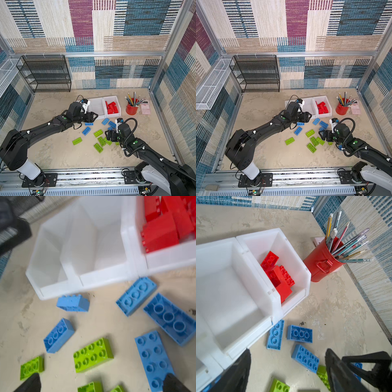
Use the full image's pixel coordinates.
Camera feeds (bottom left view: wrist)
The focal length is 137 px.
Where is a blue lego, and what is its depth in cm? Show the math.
Location: (152, 354)
Opposite edges: (143, 365), (168, 357)
Size in the image = sqrt((168 - 143)**2 + (365 - 357)**2) = 26 px
True size ~ 3.2 cm
Distance = focal length * true size / size in the image = 137 * 3.2 / 26 = 16.9 cm
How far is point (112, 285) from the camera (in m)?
0.266
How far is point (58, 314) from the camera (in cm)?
32.4
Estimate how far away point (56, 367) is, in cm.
27.4
